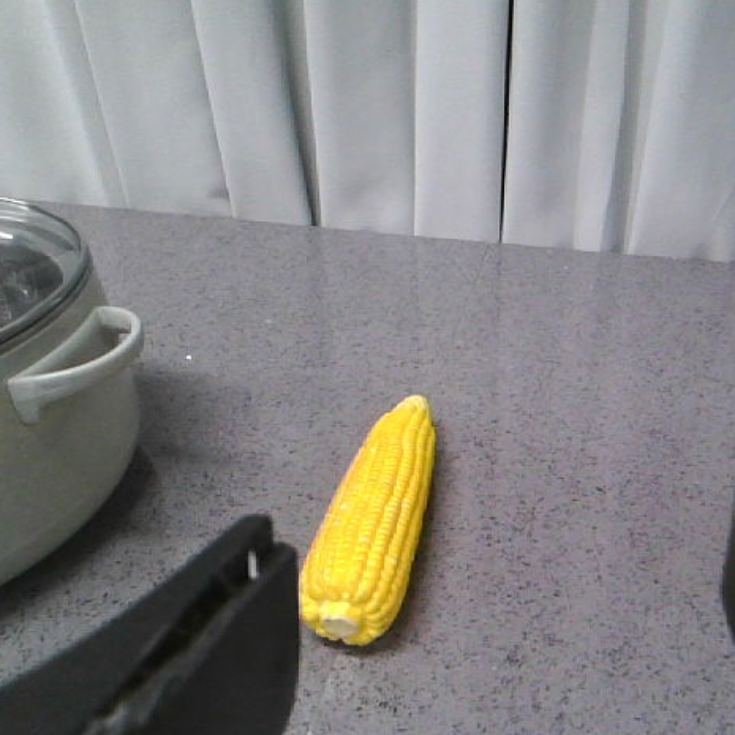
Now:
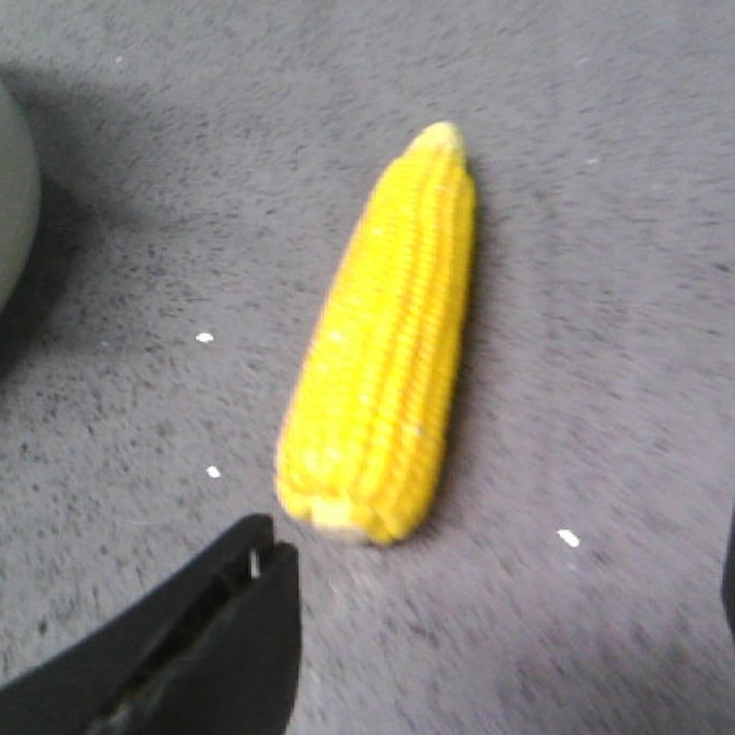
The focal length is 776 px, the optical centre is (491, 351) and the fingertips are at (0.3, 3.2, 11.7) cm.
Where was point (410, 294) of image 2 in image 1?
[393, 483]
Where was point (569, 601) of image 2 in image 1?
[489, 686]
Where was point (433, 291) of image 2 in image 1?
[409, 484]
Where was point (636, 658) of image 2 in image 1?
[533, 721]
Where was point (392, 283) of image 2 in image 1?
[382, 477]
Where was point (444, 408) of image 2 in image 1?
[411, 555]
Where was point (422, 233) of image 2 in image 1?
[403, 451]
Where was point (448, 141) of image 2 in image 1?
[420, 405]
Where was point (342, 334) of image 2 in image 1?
[348, 505]
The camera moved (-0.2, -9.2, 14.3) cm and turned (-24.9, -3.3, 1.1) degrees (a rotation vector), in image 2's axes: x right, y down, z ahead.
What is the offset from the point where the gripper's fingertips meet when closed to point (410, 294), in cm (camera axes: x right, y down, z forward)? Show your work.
Match in image 1: (393, 483)
Lens distortion: small
With the camera's turn undone = (393, 483) rotated by (24.9, 3.3, -1.1) degrees = (436, 141)
Parallax in y = 141 - 294 = -153 px
Pixels from centre = 141 - 351 = -210 px
Depth = (focal length * move down - pixels from centre * move ahead) / parallax = (776 * (-9.2) - (-210) * 14.3) / (-153) = (-7139.2 - (-3003)) / (-153) = -4136.2 / (-153) = 27.0 cm
Right of the camera = (x - centre x) * depth / focal length = (410 - 491) * 27.0 / 776 = -2.8 cm
Down from the camera = (y - centre y) * depth / focal length = (294 - 351) * 27.0 / 776 = -2.0 cm
Offset = (right, down, depth) - fingertips = (-2.8, -2.0, 27.0) - (0.3, 3.2, 11.7) = (-3.1, -5.2, 15.3) cm
Is that point where the fingertips would close? no
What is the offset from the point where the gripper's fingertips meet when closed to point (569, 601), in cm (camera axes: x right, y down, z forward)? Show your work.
Match in image 1: (489, 686)
Lens distortion: small
With the camera's turn undone = (489, 686) rotated by (24.9, 3.3, -1.1) degrees = (536, 330)
Parallax in y = 330 - 601 = -271 px
Pixels from centre = 330 - 351 = -21 px
Depth = (focal length * move down - pixels from centre * move ahead) / parallax = (776 * (-9.2) - (-21) * 14.3) / (-271) = (-7139.2 - (-300.3)) / (-271) = -6838.9 / (-271) = 25.2 cm
Right of the camera = (x - centre x) * depth / focal length = (569 - 491) * 25.2 / 776 = 2.5 cm
Down from the camera = (y - centre y) * depth / focal length = (601 - 351) * 25.2 / 776 = 8.1 cm
Offset = (right, down, depth) - fingertips = (2.5, 8.1, 25.2) - (0.3, 3.2, 11.7) = (2.2, 4.9, 13.5) cm
Is that point where the fingertips would close? no
